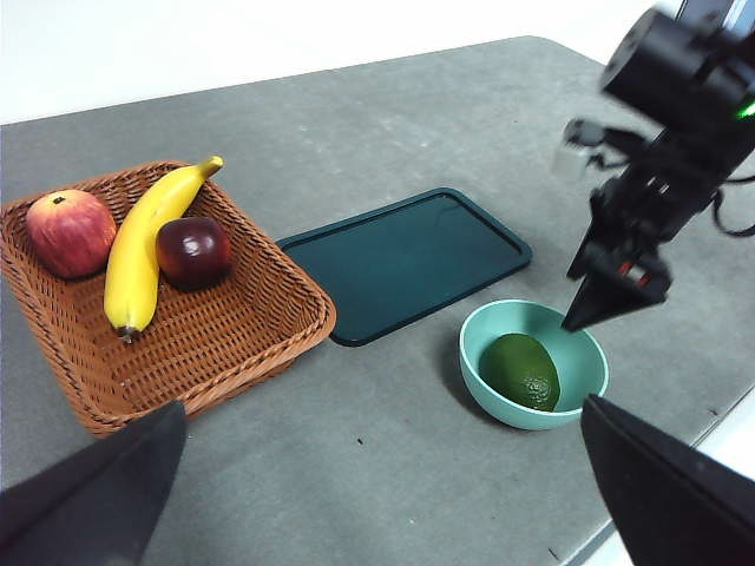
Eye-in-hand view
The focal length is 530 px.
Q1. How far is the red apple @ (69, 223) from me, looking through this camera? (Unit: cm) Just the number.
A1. 46.3

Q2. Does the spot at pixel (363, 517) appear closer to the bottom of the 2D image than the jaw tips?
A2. yes

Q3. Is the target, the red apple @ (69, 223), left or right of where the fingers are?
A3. left

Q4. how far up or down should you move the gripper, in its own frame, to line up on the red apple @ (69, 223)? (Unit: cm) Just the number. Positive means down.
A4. 4.3

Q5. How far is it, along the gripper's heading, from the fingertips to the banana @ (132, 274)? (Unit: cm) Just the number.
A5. 32.9

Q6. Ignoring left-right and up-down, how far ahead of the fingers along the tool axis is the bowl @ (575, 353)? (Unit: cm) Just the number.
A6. 31.6

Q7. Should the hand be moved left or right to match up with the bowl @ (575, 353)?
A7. right

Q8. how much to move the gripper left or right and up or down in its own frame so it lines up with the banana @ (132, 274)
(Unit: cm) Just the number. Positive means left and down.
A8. 21.8, 8.3

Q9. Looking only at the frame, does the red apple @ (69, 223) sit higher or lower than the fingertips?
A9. higher

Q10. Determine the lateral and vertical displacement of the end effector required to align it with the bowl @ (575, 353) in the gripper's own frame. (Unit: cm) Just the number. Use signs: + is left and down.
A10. -16.5, 15.2

